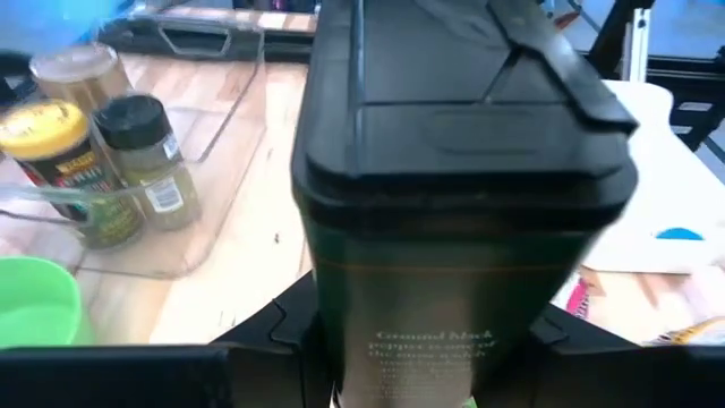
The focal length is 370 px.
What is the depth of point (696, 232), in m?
0.271
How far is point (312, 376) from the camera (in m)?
0.065
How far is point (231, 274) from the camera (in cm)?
29.5
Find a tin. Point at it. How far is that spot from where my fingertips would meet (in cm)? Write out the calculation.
Where the fingertips would meet: pixel (398, 272), depth ≈ 11.0 cm
Tin: pixel (459, 215), depth ≈ 3.8 cm
Ahead = object depth − fingertip depth = 3.8 − 11.0 = -7.2 cm
Right of the fingertips ≈ 0.0 cm
Down from the fingertips ≈ -1.8 cm
Distance = √(ahead² + right² + down²) = √((-7.2)² + 0.0² + (-1.8)²) = 7.4 cm
